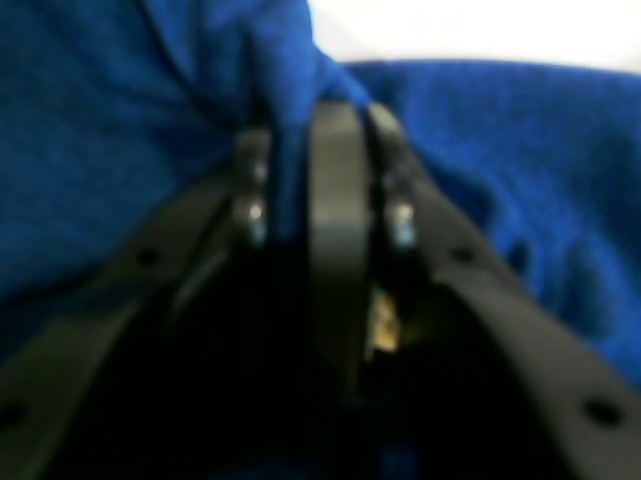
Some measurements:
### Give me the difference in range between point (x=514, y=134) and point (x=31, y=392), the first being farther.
6.0 cm

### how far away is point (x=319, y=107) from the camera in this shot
11.3 cm

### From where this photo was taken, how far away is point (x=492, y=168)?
12.5 cm

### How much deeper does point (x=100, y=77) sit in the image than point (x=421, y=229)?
3.3 cm

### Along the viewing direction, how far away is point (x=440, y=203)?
9.6 cm

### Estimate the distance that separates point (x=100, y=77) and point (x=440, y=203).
6.7 cm

